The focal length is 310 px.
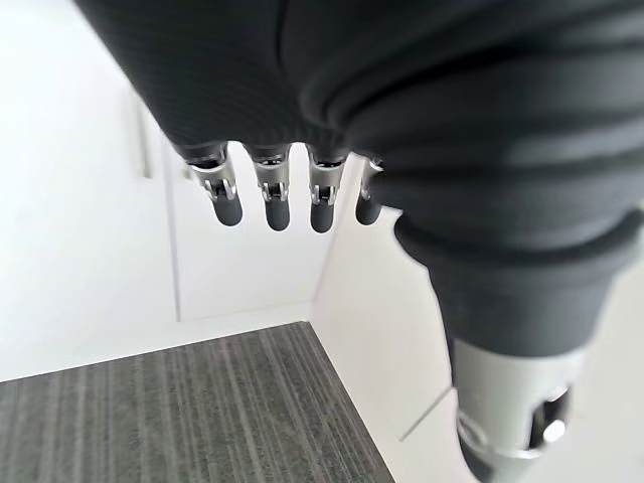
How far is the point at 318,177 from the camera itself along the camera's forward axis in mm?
152

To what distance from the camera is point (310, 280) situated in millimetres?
890

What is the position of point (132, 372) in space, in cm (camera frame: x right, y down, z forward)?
(-43.8, 25.4, 70.2)

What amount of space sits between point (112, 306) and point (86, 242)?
0.179 meters

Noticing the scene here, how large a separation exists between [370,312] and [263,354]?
29.8 centimetres

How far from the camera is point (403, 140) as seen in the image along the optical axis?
57mm

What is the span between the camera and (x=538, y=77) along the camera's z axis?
0.041 meters

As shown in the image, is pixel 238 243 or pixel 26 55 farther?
pixel 238 243

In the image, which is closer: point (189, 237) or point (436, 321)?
point (436, 321)

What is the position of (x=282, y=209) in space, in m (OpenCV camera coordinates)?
(-0.028, -0.029, 0.185)

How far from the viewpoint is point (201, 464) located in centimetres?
59.7

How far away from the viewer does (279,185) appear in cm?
16.4

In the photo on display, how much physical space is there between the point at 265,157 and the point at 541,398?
0.409ft

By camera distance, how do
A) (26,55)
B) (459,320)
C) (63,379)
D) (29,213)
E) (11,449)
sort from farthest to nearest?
(63,379) → (11,449) → (29,213) → (26,55) → (459,320)

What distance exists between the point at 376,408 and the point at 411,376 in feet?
0.612

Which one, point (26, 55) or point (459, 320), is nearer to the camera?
point (459, 320)

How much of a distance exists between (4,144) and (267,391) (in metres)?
0.633

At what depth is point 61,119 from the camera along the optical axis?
0.420 m

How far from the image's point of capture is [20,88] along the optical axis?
14.98 inches

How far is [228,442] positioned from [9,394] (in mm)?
450

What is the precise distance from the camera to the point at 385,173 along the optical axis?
7.1cm

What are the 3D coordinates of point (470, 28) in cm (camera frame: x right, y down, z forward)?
(1.9, -3.0, 4.1)

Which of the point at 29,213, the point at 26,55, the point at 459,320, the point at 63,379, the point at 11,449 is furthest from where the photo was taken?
the point at 63,379
